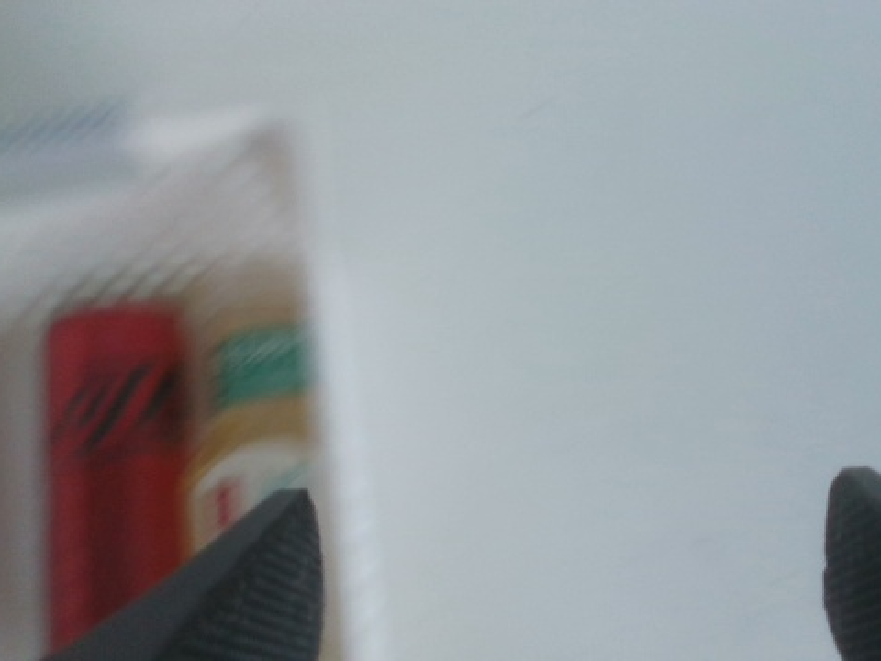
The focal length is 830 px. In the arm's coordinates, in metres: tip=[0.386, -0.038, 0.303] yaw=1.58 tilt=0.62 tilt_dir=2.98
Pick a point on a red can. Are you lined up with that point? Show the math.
Red can: pixel (118, 421)
Going straight down, the gripper lands at: (500, 543)
Gap right in the picture ≈ -0.149 m
Gap up in the picture ≈ 0.050 m
Picture right, in the arm's axes = (cos(yaw), sin(yaw)) = (cos(1.58), sin(1.58)) = (-0.009, 1.000)
Picture up, in the arm's axes = (-sin(yaw), cos(yaw)) = (-1.000, -0.009)
Move = gap right * picture right + gap up * picture up = -0.149 * (-0.009, 1.000) + 0.050 * (-1.000, -0.009) = (-0.049, -0.149) m
Goal = tip + move = (0.386, -0.038) + (-0.049, -0.149) = (0.337, -0.187) m
Length of the move = sqrt((-0.049)^2 + (-0.149)^2) = 0.157 m
Lined up (within 0.02 m)? 0.157 >= 0.02, so no
